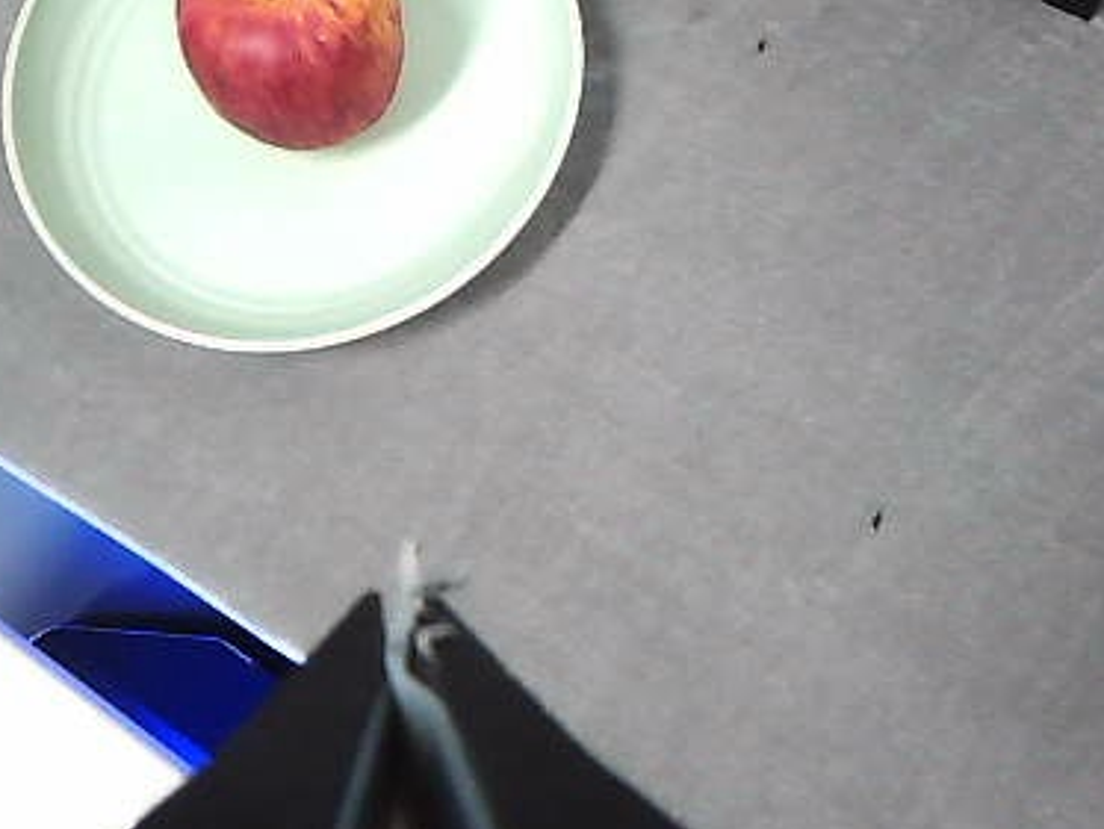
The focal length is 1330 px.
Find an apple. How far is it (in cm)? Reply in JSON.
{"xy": [287, 28], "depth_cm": 39.9}
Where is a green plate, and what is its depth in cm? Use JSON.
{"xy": [441, 169], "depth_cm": 45.2}
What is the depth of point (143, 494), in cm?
43.9
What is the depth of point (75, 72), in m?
0.472
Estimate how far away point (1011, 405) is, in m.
0.409
